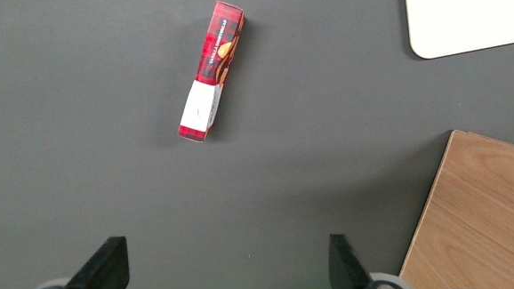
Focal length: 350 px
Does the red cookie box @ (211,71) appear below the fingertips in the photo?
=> No.
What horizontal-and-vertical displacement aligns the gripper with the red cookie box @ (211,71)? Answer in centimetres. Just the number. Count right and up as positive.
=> (-4.5, 7.6)
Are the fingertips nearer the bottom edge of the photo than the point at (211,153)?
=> Yes.
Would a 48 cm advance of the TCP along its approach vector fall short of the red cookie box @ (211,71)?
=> No.
